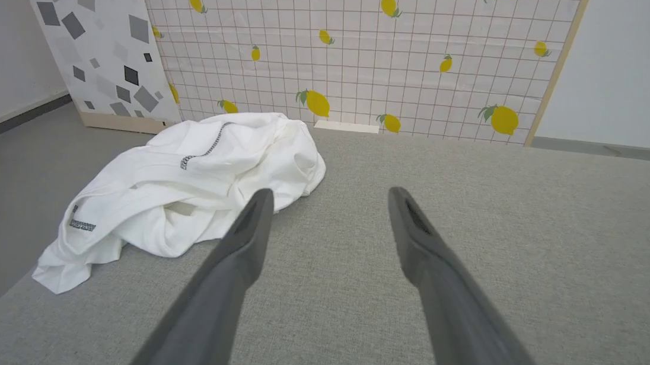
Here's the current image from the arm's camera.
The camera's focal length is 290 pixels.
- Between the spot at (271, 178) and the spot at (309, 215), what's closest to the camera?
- the spot at (271, 178)
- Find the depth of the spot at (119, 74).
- about 42.0 inches
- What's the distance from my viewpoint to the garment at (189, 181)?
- about 10.5 inches
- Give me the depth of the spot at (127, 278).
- about 9.9 inches
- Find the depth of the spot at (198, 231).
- about 10.8 inches
